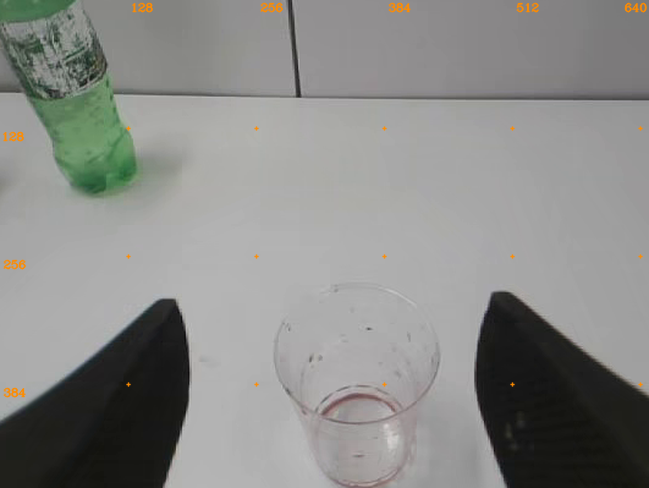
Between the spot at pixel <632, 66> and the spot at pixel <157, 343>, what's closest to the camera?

spot at pixel <157, 343>

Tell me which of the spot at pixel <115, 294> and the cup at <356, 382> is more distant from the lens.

spot at pixel <115, 294>

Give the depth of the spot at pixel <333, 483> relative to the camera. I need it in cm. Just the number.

31.8

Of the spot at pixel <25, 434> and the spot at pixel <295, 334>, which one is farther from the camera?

spot at pixel <295, 334>

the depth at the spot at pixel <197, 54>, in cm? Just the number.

53.8

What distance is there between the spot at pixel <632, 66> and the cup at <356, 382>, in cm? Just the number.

37.3

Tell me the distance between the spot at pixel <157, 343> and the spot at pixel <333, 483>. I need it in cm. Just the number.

24.4

